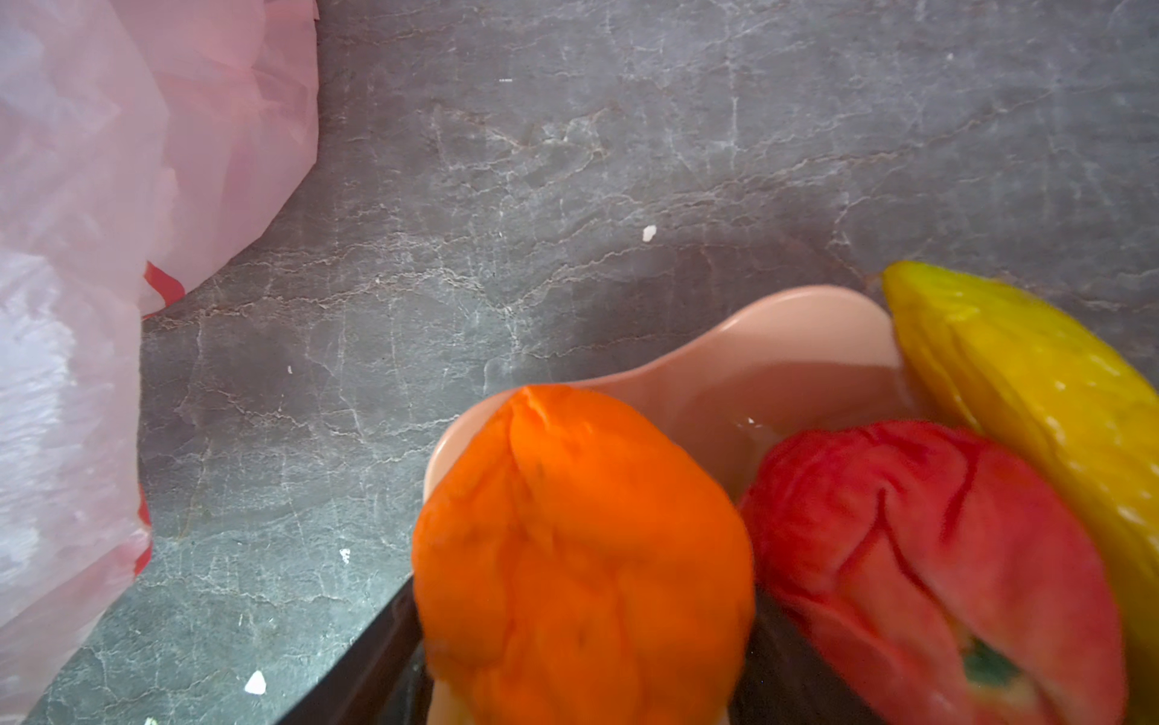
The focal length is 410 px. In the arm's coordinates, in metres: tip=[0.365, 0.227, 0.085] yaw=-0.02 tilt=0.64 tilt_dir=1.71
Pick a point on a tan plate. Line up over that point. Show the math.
Tan plate: pixel (798, 366)
Where the gripper would land: (589, 517)
Error right in the image ≈ 0.062 m
Error up in the image ≈ 0.048 m
Image right, in the arm's axes = (cos(yaw), sin(yaw)) = (cos(-0.02), sin(-0.02)) = (1.000, -0.020)
Image up, in the arm's axes = (-sin(yaw), cos(yaw)) = (0.020, 1.000)
Move = error right × image right + error up × image up = 0.062 × (1.000, -0.020) + 0.048 × (0.020, 1.000) = (0.063, 0.047) m
New position = tip + move = (0.365, 0.227) + (0.063, 0.047) = (0.428, 0.274) m
Length of the move = √(0.063² + 0.047²) = 0.079 m
Already lined up (within 0.02 m)? 0.079 ≥ 0.02, so no
